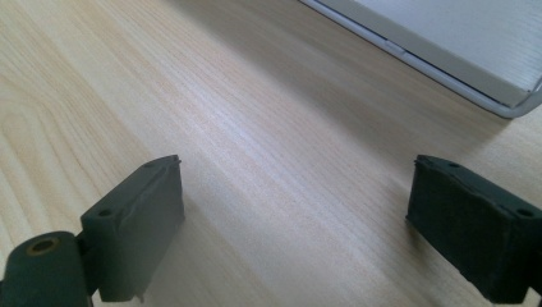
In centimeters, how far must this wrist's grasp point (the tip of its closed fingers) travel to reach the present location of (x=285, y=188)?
1.1

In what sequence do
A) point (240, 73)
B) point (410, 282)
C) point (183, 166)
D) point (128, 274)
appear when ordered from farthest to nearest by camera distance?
point (240, 73) → point (183, 166) → point (410, 282) → point (128, 274)

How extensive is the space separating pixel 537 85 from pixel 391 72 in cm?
5.3

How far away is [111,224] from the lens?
0.183 feet

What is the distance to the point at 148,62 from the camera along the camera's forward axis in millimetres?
135

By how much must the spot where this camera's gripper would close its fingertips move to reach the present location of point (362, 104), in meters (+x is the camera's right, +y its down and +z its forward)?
(0.032, -0.028, 0.010)

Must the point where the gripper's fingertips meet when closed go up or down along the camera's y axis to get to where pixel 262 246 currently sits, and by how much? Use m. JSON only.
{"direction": "down", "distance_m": 0.025}

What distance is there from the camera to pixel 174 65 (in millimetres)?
134

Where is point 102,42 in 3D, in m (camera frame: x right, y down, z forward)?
(-0.086, -0.057, 0.142)

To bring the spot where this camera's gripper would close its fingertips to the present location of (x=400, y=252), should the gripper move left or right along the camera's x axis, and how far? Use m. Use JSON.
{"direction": "right", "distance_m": 0.035}

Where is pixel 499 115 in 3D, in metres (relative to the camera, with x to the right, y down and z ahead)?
(0.098, -0.016, 0.118)

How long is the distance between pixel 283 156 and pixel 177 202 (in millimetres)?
45

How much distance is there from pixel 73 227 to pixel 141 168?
4.4 centimetres

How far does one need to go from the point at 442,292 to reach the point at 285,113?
83 mm

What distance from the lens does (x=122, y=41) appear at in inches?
5.61

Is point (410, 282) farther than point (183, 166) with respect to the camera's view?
No

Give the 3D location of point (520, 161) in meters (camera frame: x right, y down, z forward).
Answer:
(0.099, 0.003, 0.109)

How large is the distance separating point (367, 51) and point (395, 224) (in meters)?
0.09

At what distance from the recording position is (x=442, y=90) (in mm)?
126

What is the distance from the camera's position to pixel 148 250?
0.226 feet

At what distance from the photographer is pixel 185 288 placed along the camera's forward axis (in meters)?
0.09

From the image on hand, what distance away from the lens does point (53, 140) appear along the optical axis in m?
0.11

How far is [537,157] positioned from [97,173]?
173 millimetres

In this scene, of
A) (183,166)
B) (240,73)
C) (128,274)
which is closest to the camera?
(128,274)

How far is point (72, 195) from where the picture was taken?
4.05 inches

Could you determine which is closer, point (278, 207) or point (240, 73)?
point (278, 207)

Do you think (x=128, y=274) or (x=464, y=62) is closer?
(x=128, y=274)
